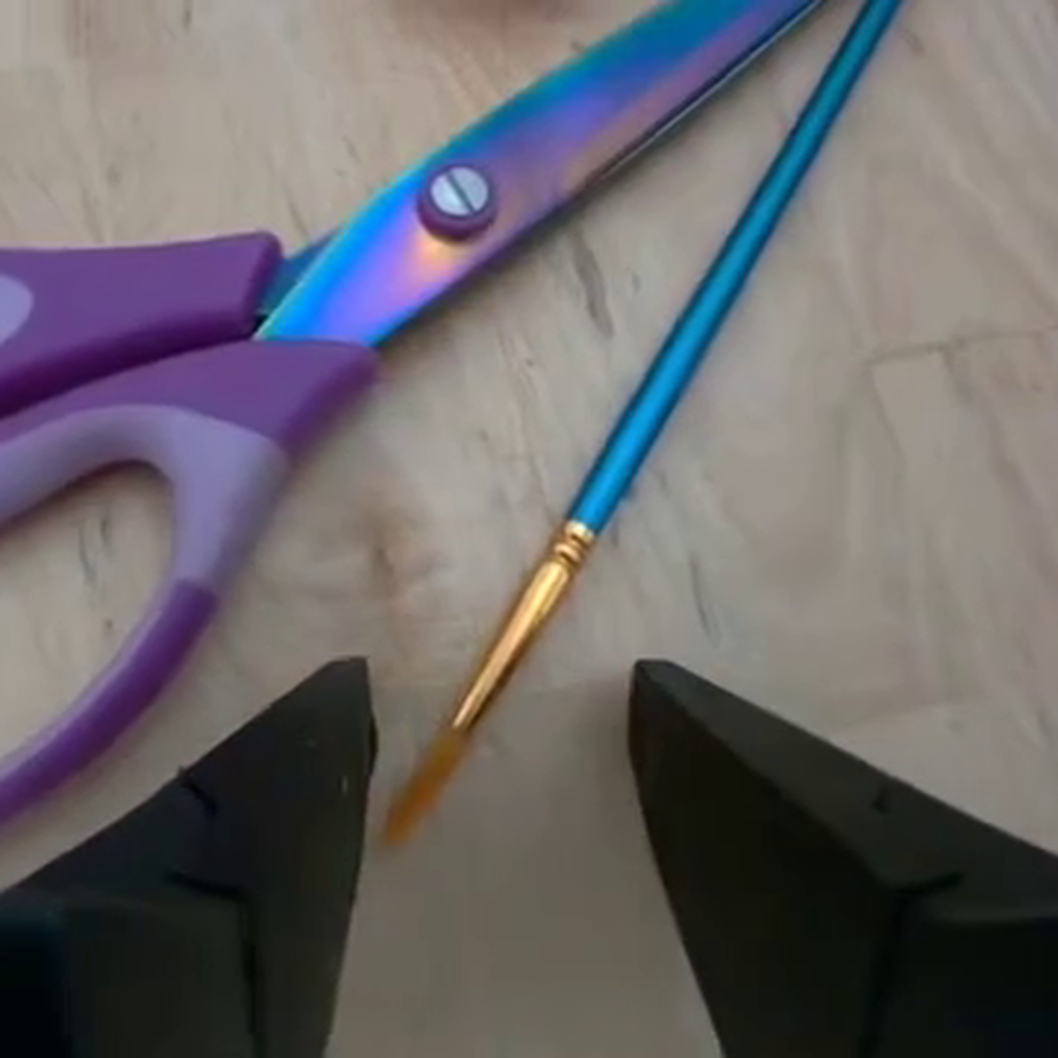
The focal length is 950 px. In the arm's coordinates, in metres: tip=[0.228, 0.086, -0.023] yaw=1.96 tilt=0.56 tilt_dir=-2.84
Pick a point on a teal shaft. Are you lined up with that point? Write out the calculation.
Teal shaft: at (695, 333)
Spot straight below the gripper: (483, 693)
Offset right in the picture ≈ 0.023 m
Offset up in the picture ≈ 0.040 m
Picture right, in the arm's axes = (cos(yaw), sin(yaw)) = (cos(1.96), sin(1.96)) = (-0.379, 0.925)
Picture up, in the arm's axes = (-sin(yaw), cos(yaw)) = (-0.925, -0.379)
Move = offset right × picture right + offset up × picture up = 0.023 × (-0.379, 0.925) + 0.040 × (-0.925, -0.379) = (-0.046, 0.006) m
Goal = tip + move = (0.228, 0.086) + (-0.046, 0.006) = (0.182, 0.092) m
Length of the move = √((-0.046)² + 0.006²) = 0.046 m
Lined up (within 0.02 m)? 0.046 ≥ 0.02, so no
